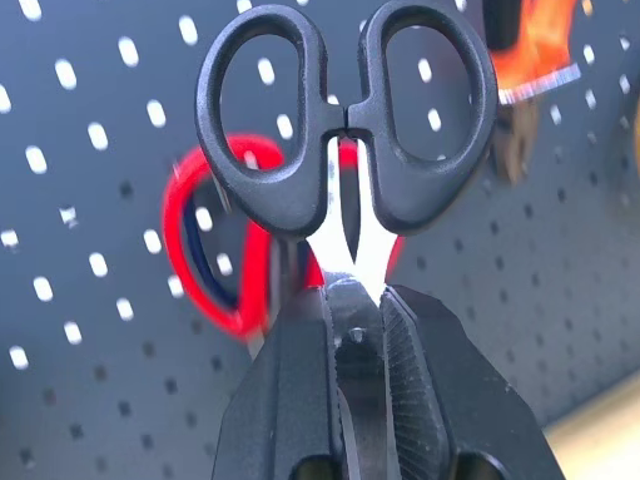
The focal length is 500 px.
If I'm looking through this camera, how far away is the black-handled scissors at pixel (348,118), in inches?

Approx. 3.9 in.

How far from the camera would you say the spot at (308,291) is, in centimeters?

Approx. 9.3 cm.

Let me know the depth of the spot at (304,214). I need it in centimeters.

Approx. 9.6 cm.

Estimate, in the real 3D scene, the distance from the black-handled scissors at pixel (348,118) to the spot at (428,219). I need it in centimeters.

Approx. 2.5 cm.

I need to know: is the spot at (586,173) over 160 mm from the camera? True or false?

True.

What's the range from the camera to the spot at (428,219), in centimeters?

Approx. 9.7 cm.

